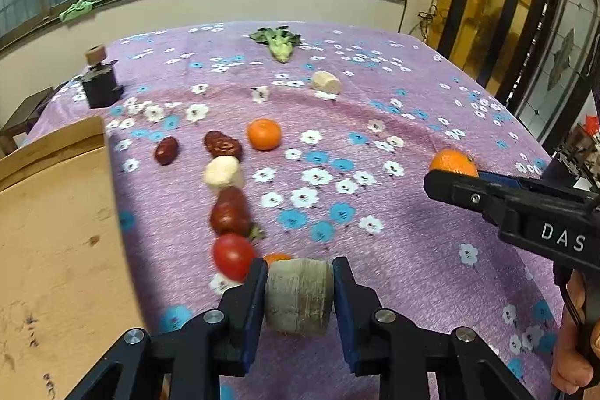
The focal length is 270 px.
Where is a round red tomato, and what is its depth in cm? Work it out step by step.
Position in the image: (232, 253)
Edges: (223, 274), (241, 236)
Span in pixels = √((241 - 223)² + (274 - 236)²) = 42 px
Actual span ≈ 2.7 cm
Distance from the camera = focal length × actual span / span in pixels = 270 × 2.7 / 42 = 17.4 cm
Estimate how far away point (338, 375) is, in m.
0.138
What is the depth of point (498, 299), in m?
0.174
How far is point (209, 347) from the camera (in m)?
0.065
